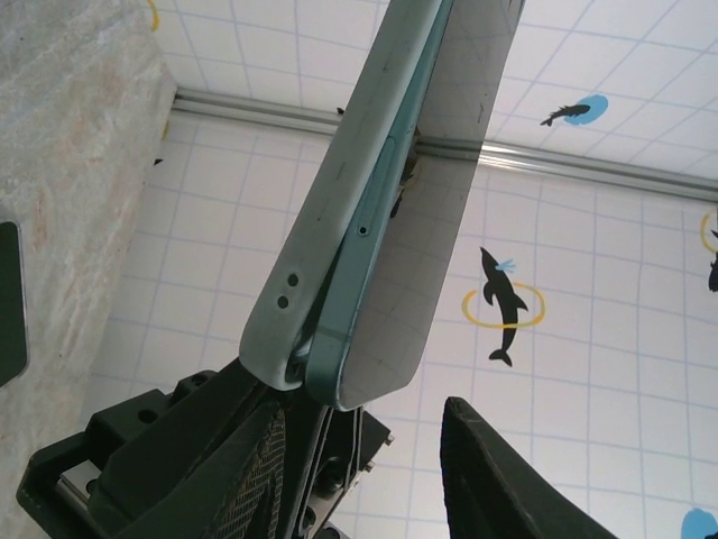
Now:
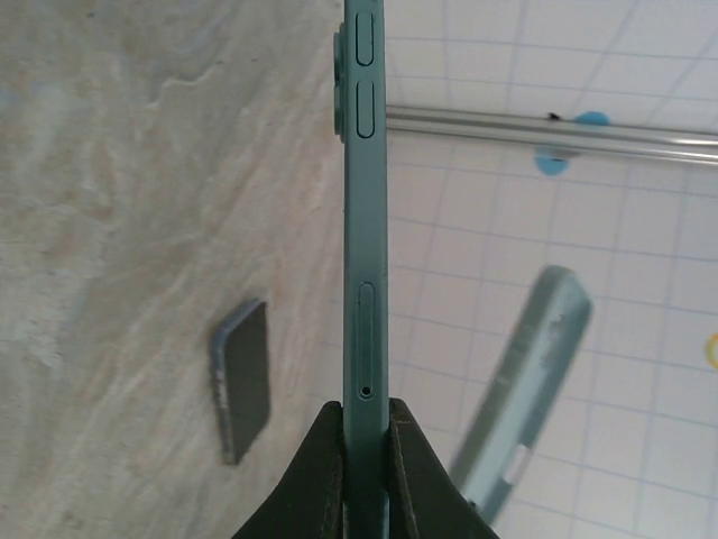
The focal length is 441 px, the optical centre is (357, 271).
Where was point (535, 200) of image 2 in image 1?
hidden
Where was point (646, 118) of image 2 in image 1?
hidden
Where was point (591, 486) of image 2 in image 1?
hidden
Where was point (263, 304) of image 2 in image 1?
[13, 227]
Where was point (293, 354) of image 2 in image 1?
[66, 309]
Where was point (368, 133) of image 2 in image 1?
moved
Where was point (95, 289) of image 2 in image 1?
out of view
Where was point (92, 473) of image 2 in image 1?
out of view
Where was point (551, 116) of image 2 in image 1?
[338, 110]
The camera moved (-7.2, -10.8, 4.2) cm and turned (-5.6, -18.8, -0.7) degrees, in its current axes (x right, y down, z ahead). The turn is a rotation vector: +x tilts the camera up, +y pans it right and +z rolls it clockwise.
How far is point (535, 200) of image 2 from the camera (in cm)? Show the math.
In image 1: hidden, so can't triangulate
Estimated depth ≈ 64.1 cm
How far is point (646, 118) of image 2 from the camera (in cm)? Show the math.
In image 1: hidden, so can't triangulate
Estimated depth ≈ 57.5 cm
